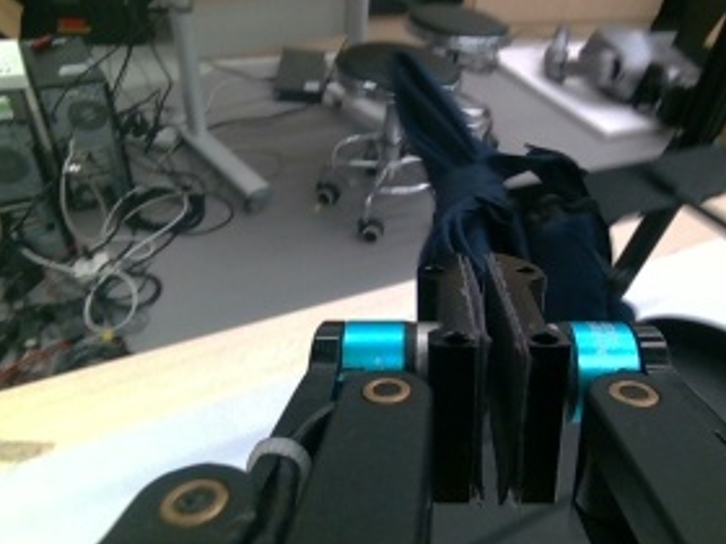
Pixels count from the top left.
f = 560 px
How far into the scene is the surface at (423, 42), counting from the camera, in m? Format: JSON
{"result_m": 1.614}
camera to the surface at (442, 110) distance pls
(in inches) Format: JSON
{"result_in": 6.8}
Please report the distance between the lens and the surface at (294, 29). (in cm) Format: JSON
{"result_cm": 174.5}
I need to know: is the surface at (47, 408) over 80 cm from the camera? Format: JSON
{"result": false}
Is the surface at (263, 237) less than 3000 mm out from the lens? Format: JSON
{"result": true}
